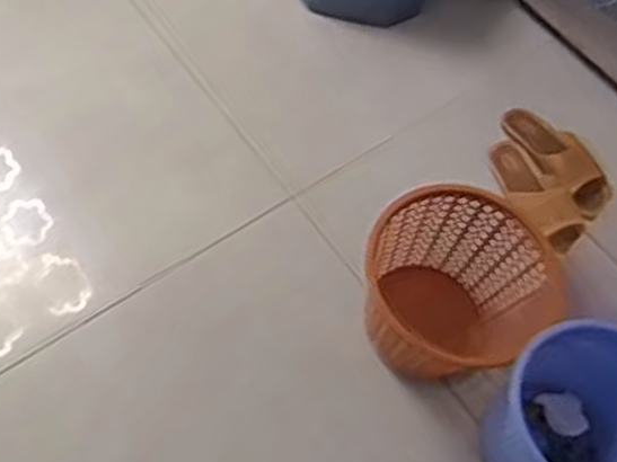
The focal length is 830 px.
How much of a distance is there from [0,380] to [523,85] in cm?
116.7

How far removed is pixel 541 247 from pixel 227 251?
1.795 feet

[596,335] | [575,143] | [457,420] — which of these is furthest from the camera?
[575,143]

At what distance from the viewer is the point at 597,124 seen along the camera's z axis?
170.3 centimetres

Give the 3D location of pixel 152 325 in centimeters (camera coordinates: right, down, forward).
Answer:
(-28.6, 17.2, 151.5)

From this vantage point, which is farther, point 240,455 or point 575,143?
point 575,143

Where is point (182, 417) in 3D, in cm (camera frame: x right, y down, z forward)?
(-22.7, 33.1, 149.3)

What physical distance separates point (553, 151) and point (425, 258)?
1.264 ft

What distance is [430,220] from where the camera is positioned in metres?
1.338

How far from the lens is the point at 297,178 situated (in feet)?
5.214

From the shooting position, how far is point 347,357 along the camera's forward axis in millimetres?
1515

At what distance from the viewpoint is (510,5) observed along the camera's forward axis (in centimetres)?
176.3

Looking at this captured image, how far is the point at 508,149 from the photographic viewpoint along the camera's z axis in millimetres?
1643

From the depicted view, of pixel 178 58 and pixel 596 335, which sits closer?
pixel 596 335

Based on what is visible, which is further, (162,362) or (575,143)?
(575,143)

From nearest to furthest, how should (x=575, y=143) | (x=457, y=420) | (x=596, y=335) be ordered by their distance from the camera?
(x=596, y=335) → (x=457, y=420) → (x=575, y=143)

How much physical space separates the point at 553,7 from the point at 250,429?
105.2 centimetres

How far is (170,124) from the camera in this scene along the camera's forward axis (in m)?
1.608

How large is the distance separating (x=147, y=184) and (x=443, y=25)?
704 millimetres

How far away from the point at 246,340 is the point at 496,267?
45.6 centimetres

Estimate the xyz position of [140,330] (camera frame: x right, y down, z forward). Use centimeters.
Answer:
(-30.7, 18.2, 150.9)

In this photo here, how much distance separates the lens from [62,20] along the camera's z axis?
1899mm

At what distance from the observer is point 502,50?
5.796ft
